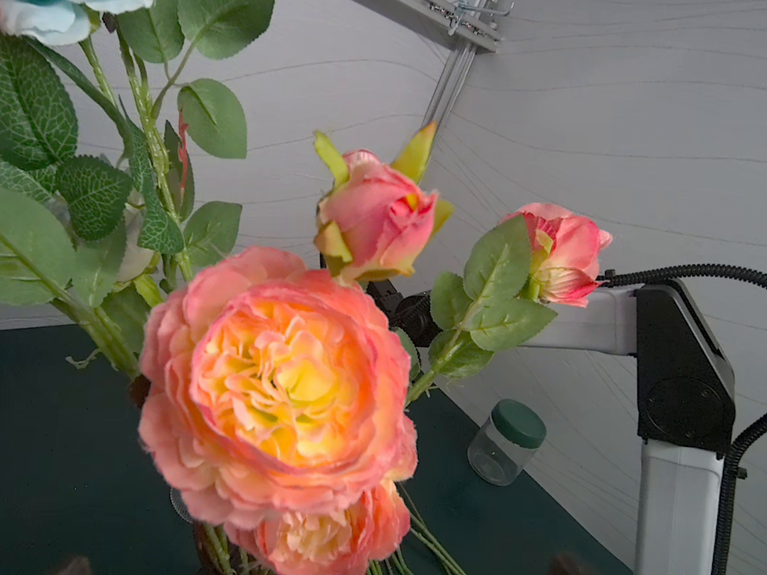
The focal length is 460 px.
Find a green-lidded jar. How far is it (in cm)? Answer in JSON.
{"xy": [510, 436], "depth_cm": 70.5}
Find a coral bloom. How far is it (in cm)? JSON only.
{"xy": [275, 425], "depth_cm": 13.1}
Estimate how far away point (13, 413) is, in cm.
56.4
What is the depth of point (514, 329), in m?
0.309
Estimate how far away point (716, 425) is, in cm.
35.6
